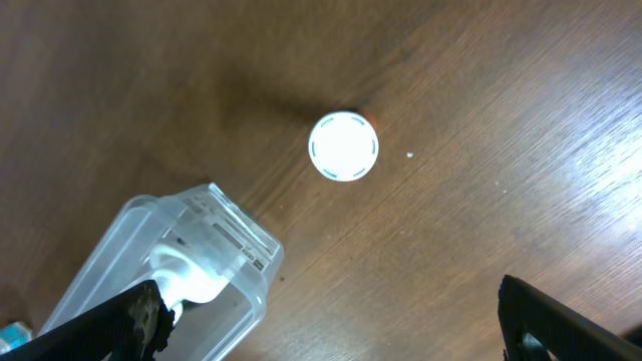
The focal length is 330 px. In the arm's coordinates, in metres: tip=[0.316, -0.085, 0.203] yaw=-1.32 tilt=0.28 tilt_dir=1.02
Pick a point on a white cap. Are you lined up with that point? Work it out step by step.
White cap: at (344, 141)
Spot straight below the gripper: (363, 168)
Error right in the image ≈ -0.017 m
Error up in the image ≈ 0.023 m
Image right, in the arm's axes = (cos(yaw), sin(yaw)) = (cos(-1.32), sin(-1.32)) = (0.248, -0.969)
Image up, in the arm's axes = (-sin(yaw), cos(yaw)) = (0.969, 0.248)
Move = error right × image right + error up × image up = -0.017 × (0.248, -0.969) + 0.023 × (0.969, 0.248) = (0.018, 0.022) m
Target = tip + move = (0.316, -0.085) + (0.018, 0.022) = (0.334, -0.063) m
Length of the move = √(0.018² + 0.022²) = 0.028 m
Lined up (within 0.02 m)? 0.028 ≥ 0.02, so no
